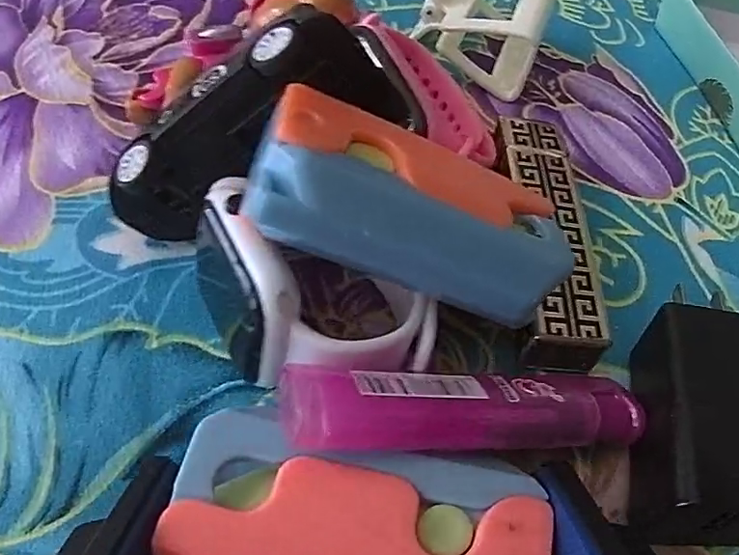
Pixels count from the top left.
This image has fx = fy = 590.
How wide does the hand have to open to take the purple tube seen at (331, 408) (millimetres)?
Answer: The purple tube seen at (331, 408): about 14 millimetres.
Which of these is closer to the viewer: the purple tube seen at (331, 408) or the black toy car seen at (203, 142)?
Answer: Should be the purple tube.
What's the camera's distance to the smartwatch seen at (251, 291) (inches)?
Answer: The camera is 4.4 inches from the smartwatch seen at (251, 291).
